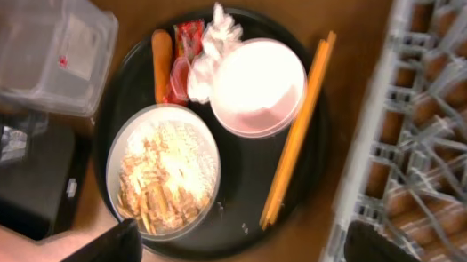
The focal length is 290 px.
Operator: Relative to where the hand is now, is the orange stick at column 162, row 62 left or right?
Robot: Left, judging by the image.
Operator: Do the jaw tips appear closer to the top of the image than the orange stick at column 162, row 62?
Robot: No.
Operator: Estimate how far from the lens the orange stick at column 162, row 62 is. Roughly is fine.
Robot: The depth is 44 cm.
